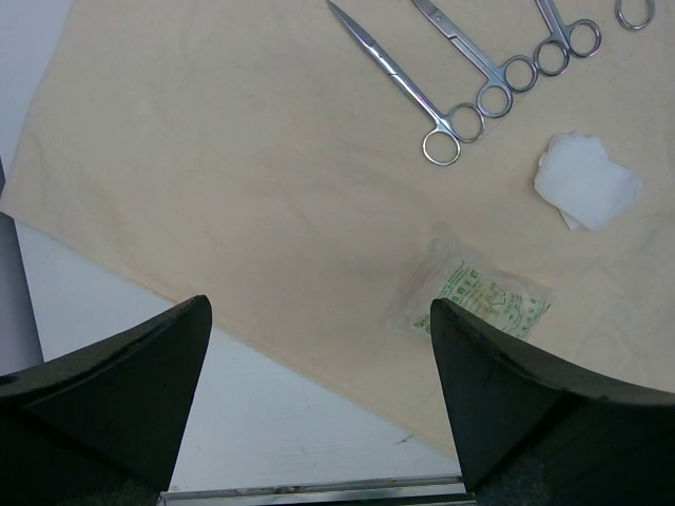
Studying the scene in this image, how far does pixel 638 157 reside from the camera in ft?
1.061

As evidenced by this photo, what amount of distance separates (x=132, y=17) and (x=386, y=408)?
0.382 metres

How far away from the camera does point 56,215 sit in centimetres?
34.5

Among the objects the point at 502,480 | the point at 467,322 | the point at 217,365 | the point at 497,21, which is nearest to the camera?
the point at 502,480

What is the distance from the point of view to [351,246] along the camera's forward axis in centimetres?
34.2

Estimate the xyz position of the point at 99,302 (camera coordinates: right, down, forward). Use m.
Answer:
(-0.206, 0.039, 0.360)

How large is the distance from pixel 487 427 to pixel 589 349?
0.312 meters

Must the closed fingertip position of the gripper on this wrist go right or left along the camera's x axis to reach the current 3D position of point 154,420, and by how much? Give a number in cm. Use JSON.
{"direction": "left", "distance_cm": 4.1}

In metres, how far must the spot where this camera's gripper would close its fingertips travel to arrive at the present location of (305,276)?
0.199

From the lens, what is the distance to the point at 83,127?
33.3cm

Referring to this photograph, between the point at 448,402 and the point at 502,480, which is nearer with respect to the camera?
the point at 502,480

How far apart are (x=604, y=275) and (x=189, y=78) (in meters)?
0.372

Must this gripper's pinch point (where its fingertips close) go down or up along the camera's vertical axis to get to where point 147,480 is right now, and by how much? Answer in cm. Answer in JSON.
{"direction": "down", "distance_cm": 3.7}

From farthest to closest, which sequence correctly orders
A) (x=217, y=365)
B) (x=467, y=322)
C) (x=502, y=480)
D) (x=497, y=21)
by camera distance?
1. (x=217, y=365)
2. (x=497, y=21)
3. (x=467, y=322)
4. (x=502, y=480)

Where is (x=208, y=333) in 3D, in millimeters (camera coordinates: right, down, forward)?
(-45, 27, 148)

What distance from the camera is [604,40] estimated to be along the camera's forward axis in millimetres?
313

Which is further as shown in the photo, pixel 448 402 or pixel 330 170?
pixel 330 170

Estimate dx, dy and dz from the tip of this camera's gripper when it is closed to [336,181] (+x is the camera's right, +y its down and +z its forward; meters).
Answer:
(0.006, -0.078, 0.186)

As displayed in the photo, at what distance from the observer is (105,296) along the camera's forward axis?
0.360m

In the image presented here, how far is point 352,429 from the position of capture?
1.214 ft

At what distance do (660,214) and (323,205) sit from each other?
10.65 inches

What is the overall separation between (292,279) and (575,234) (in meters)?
0.233

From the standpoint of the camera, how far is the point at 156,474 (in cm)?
10.5

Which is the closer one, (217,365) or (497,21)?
(497,21)

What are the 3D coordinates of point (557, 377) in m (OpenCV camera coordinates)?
(0.042, 0.023, 0.077)

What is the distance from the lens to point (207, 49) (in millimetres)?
323

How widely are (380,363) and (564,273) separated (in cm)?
17.0
